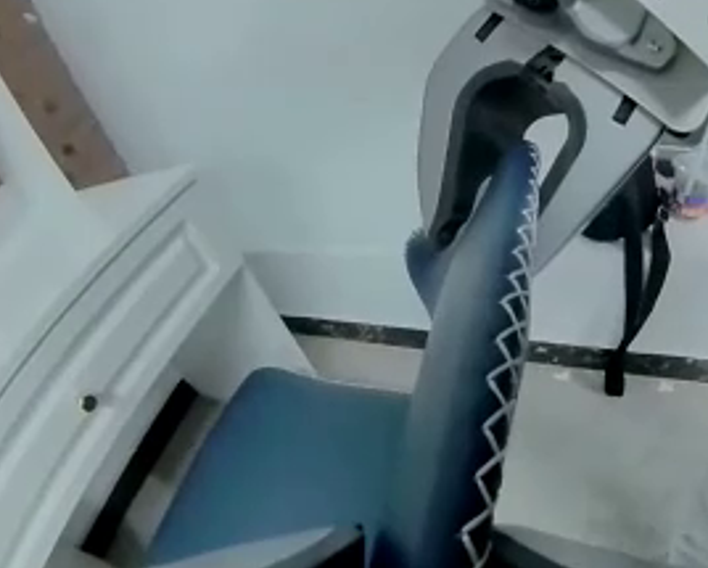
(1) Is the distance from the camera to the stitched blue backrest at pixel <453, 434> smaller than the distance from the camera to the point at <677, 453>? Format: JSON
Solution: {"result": true}
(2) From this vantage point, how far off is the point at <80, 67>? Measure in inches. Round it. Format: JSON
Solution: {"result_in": 35}
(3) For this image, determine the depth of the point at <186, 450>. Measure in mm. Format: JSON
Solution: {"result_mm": 1111}
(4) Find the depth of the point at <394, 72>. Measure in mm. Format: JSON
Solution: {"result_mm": 633}
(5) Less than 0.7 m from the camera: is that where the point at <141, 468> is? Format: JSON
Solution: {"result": false}
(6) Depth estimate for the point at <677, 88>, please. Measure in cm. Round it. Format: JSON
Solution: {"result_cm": 10}
